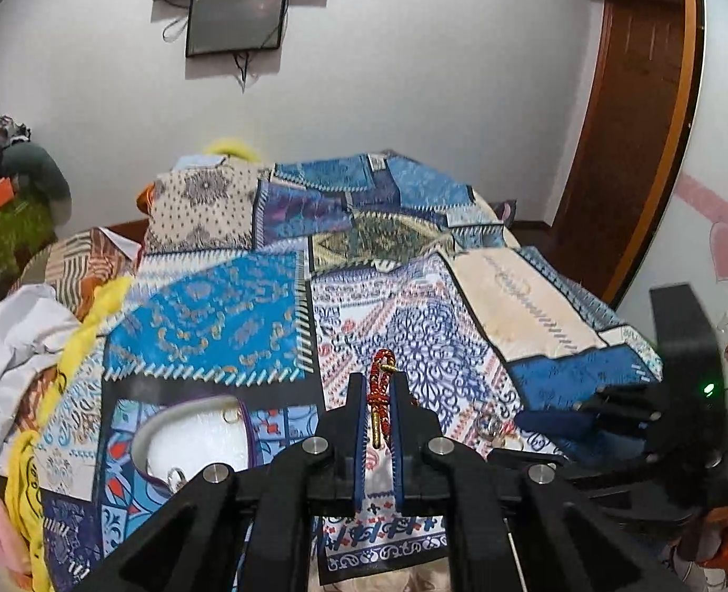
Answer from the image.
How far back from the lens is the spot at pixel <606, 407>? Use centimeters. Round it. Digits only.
16
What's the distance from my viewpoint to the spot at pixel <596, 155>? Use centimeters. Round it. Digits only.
151
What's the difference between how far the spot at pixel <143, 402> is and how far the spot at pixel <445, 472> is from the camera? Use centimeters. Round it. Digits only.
16
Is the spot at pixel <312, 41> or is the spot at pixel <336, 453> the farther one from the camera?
spot at pixel <312, 41>
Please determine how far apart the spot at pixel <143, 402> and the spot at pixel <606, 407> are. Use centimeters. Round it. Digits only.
36
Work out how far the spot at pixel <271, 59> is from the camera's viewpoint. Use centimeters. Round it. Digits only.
106
